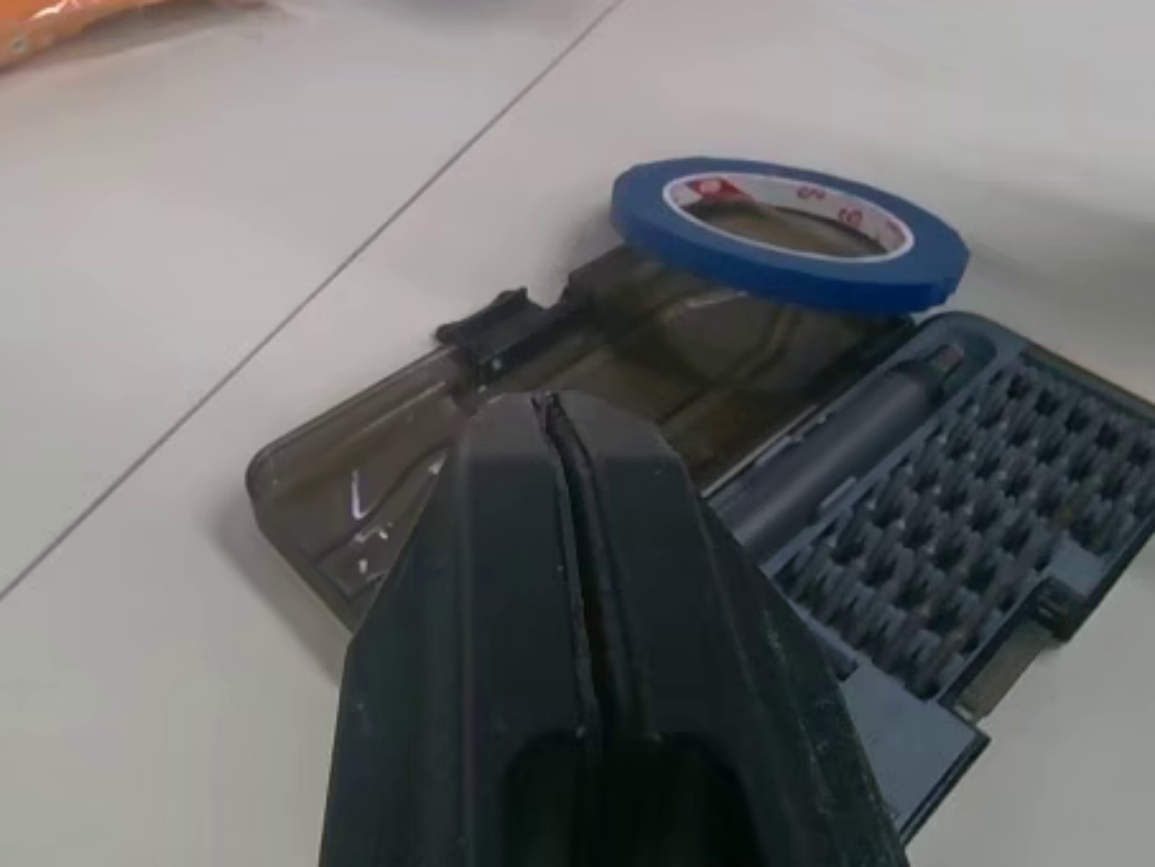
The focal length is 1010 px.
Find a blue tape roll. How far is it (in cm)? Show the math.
Position in the image: (921, 261)
Endpoints: (614, 200), (961, 270)
Size in the image = √((961 − 614)² + (270 − 200)²) = 354 px
Actual size ≈ 10.3 cm
Distance from the camera = focal length × actual size / size in the image = 1010 × 10.3 / 354 = 29.4 cm
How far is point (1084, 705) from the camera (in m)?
0.212
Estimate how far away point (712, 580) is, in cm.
6.6
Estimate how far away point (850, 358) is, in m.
0.279
